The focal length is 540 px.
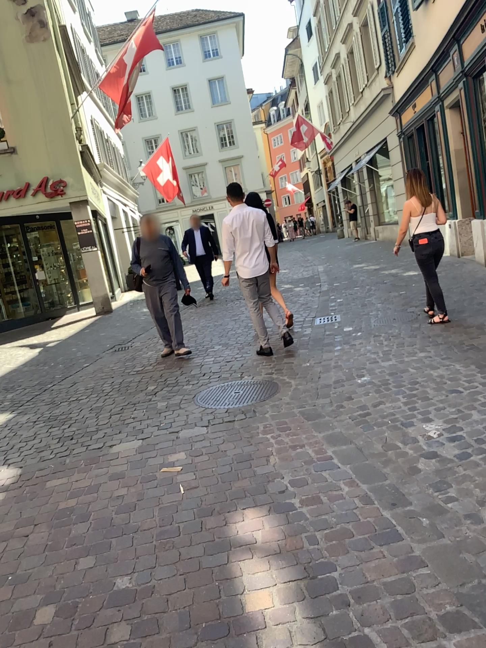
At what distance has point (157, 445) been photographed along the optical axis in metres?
3.60

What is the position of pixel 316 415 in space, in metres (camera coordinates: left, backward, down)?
(-0.50, -3.74, 0.64)

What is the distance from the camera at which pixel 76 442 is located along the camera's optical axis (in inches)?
154

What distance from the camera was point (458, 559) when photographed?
2037mm

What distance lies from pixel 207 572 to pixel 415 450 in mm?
1360

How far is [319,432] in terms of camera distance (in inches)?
135

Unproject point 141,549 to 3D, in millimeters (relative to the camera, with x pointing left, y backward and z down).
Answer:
(454, -2412, 1010)

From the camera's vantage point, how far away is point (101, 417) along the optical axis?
14.4ft

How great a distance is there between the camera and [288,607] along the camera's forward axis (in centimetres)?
190

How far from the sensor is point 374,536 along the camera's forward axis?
7.38 ft

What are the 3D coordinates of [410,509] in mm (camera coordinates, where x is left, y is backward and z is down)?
(-740, -2416, 831)

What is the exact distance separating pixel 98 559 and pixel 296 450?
1.29 meters

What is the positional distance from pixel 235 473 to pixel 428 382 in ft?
5.52

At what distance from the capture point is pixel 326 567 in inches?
82.6

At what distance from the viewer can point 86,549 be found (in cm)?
249

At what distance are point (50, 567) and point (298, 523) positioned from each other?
43.8 inches
